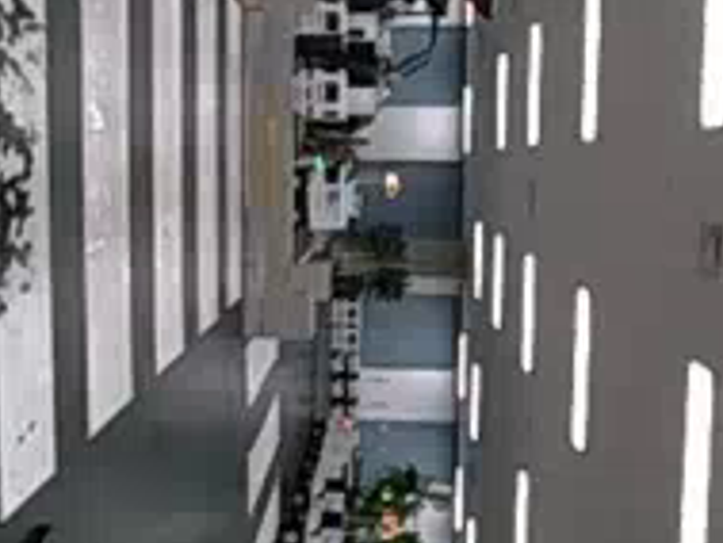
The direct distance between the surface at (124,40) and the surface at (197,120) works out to 1.36 m.
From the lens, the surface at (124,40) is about 3.42 m away.
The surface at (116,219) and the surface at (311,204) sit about 5.65 m from each other.
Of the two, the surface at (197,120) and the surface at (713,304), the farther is the surface at (197,120).
